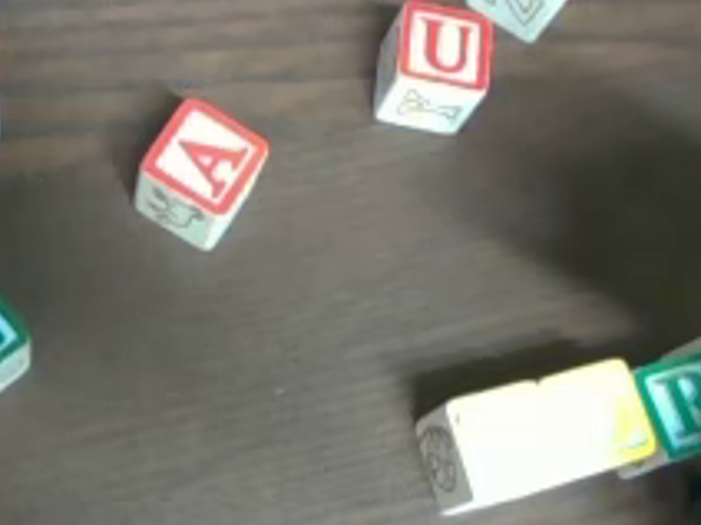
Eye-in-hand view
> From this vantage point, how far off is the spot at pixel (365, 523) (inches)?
12.6
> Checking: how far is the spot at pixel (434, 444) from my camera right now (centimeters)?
32.4
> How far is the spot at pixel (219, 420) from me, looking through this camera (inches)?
12.6
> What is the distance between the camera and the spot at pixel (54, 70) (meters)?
0.345
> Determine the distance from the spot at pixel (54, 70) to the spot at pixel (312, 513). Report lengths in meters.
0.164
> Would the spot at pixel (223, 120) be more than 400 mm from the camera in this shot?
no
